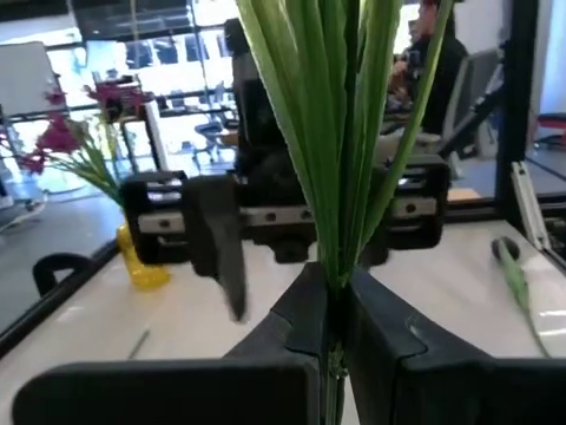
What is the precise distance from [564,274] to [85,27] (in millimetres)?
5118

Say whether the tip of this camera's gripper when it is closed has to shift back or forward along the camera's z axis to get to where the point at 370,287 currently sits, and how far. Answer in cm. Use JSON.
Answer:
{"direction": "back", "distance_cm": 2.1}

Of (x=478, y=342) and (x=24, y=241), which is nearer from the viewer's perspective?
(x=478, y=342)

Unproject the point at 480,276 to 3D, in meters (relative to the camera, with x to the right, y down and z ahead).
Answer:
(0.275, 0.089, 0.517)

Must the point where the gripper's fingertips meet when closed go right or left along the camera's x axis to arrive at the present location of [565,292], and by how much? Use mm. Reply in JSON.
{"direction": "right", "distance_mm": 341}

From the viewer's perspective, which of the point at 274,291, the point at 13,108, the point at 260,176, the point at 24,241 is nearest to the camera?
the point at 260,176

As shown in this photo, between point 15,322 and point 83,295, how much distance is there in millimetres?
99

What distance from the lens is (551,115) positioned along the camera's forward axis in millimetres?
3901

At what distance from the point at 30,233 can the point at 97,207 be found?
0.676 metres

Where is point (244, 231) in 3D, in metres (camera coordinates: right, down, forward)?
(-0.023, 0.012, 0.230)

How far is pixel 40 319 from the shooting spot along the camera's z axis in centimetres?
55.9

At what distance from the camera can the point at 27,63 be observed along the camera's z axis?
160.23 inches

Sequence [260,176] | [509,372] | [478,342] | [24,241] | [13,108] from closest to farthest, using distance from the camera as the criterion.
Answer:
[509,372] < [260,176] < [478,342] < [24,241] < [13,108]

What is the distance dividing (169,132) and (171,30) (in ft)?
3.682

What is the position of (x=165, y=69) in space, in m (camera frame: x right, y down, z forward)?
(-1.311, -1.604, 4.334)

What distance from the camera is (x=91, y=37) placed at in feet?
14.329

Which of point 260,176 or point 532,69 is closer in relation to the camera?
point 260,176

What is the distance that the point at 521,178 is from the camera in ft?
2.046

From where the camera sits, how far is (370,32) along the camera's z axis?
87 millimetres

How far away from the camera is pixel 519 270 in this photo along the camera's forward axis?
1.572 feet

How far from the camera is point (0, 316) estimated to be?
229.0 centimetres

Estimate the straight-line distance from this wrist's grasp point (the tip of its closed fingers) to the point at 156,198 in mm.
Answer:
145

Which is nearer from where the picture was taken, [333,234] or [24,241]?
[333,234]

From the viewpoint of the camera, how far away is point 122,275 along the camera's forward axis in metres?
0.668

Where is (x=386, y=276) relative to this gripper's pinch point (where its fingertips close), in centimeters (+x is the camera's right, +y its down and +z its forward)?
(13.6, 7.4, 44.1)

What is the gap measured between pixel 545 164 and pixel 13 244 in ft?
15.761

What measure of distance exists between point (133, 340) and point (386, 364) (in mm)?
497
